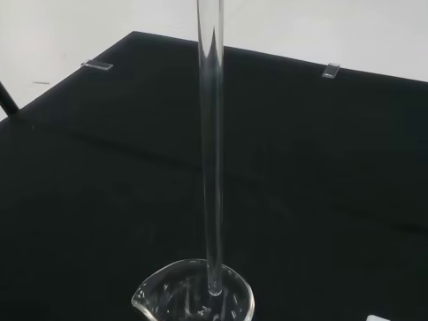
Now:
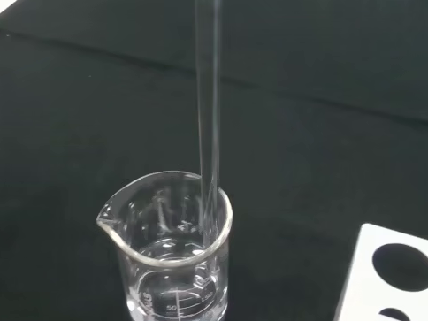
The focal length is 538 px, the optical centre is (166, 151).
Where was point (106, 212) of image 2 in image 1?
[139, 294]
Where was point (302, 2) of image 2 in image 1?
[299, 112]
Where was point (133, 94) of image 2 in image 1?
[149, 186]
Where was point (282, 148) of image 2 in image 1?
[286, 243]
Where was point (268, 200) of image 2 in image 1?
[275, 291]
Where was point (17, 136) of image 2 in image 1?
[41, 220]
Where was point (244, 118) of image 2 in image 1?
[250, 214]
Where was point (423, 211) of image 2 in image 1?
[415, 309]
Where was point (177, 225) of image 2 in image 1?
[197, 310]
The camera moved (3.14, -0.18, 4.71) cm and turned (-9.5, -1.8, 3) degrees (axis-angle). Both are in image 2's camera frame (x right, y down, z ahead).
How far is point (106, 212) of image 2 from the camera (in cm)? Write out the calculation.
In image 1: (139, 294)
Lens distortion: small
Without the rotation = (139, 294) rotated by (9.5, 1.8, -3) degrees = (161, 202)
Parallax in x = 161 − 106 = 55 px
Pixels from centre = 161 − 166 = -5 px
Depth = (focal length × move right − pixels from centre × move ahead) ÷ parallax = (538 × 3.14 − (-5) × 4.71) ÷ 55 = (1689.32 − (-23.55)) ÷ 55 = 1712.87 ÷ 55 = 31.1 cm
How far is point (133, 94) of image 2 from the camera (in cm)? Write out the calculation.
In image 1: (149, 186)
Lens distortion: small
Without the rotation = (149, 186) rotated by (9.5, 1.8, -3) degrees = (165, 97)
Parallax in x = 165 − 133 = 32 px
Pixels from centre = 165 − 166 = -1 px
Depth = (focal length × move right − pixels from centre × move ahead) ÷ parallax = (538 × 3.14 − (-1) × 4.71) ÷ 32 = (1689.32 − (-4.71)) ÷ 32 = 1694.03 ÷ 32 = 52.9 cm
